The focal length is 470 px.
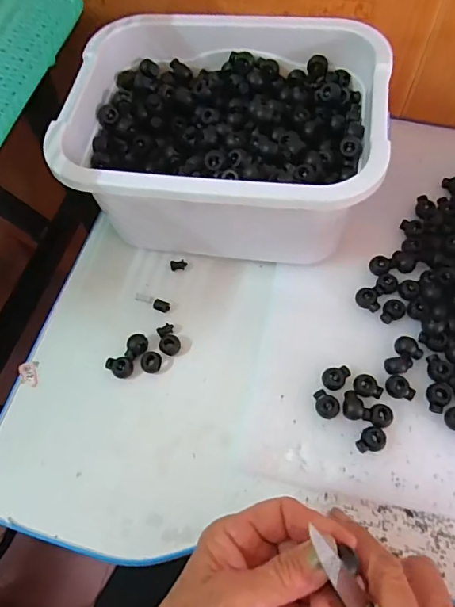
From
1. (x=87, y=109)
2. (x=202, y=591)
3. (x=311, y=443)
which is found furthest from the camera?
(x=87, y=109)

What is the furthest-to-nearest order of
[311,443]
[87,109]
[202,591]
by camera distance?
[87,109] > [311,443] > [202,591]

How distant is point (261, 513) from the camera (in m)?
0.276

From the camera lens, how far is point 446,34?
429 mm

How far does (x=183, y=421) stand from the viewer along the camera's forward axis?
0.378 m

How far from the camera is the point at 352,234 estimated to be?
16.98 inches

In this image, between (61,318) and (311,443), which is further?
(61,318)

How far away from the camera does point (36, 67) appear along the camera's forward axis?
0.389 m

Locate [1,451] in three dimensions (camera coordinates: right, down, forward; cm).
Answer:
(-17.9, 11.7, 37.0)

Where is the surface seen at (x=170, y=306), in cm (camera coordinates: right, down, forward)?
(-5.1, 0.2, 42.0)

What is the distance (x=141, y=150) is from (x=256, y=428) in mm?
253

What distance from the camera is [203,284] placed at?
433 millimetres

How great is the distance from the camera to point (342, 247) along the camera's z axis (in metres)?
0.424

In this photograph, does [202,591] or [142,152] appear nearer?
[202,591]

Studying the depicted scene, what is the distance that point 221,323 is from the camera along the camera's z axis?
16.26 inches

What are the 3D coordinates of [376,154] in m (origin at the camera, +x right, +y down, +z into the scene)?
(0.103, -0.103, 0.323)

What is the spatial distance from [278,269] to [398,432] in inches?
6.74

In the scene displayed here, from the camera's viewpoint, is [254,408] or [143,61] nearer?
[254,408]

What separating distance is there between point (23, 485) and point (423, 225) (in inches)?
15.69

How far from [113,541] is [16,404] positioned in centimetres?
13.7

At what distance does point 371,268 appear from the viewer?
0.413 m

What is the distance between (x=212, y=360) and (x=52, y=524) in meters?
0.172

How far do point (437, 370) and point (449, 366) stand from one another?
11 millimetres
